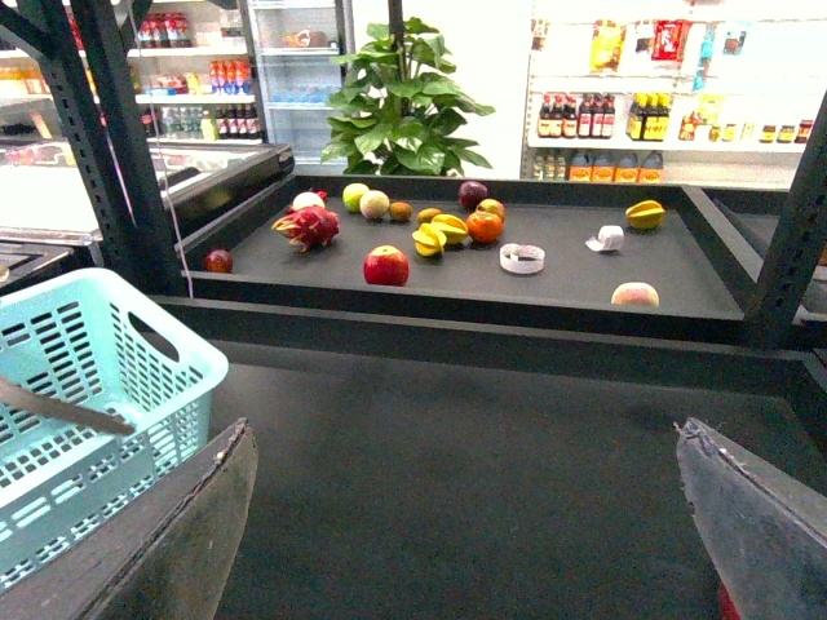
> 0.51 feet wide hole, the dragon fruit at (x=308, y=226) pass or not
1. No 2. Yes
2
